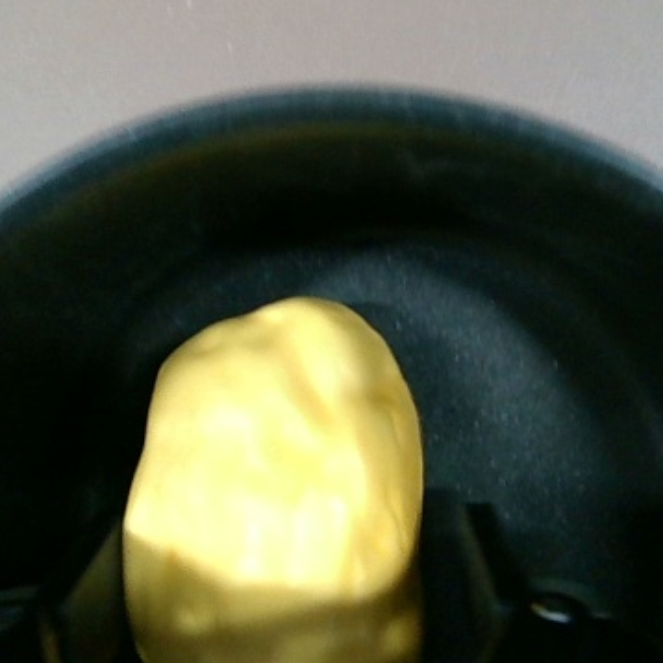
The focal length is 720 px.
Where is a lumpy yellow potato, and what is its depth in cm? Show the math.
Position in the image: (275, 508)
Edges: (126, 504), (421, 504)
Size in pixels = 421 - 126 = 295 px
Real size ~ 5.5 cm
Distance = focal length * real size / size in pixels = 720 * 5.5 / 295 = 13.4 cm
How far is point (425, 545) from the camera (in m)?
0.14
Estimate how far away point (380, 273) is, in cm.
17.4
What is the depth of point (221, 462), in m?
0.13
